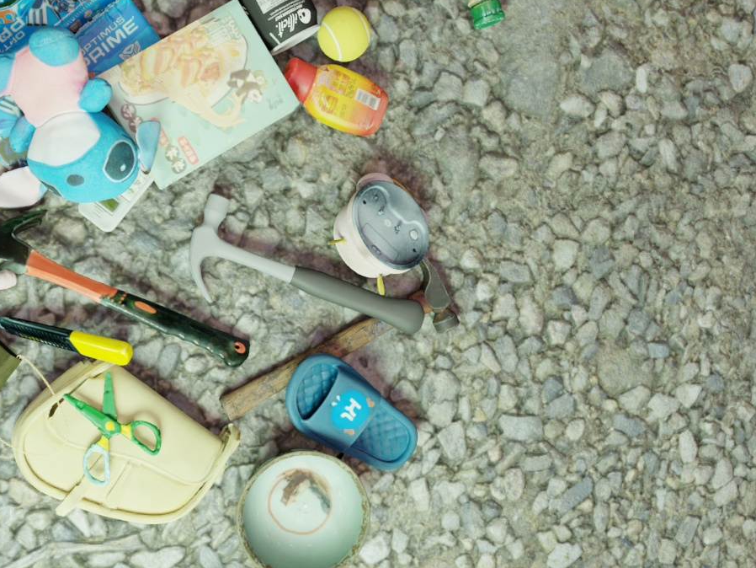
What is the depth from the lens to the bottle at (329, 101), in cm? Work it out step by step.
Edge pixels: (283, 73), (383, 116)
Real span parallel to the image plane ≈ 13.6 cm
Span in pixels = sqrt((383 - 283)^2 + (116 - 73)^2) = 109 px
Focal length ≈ 770 px
Depth = focal length * real span / span in pixels = 770 * 13.6 / 109 = 96.1 cm
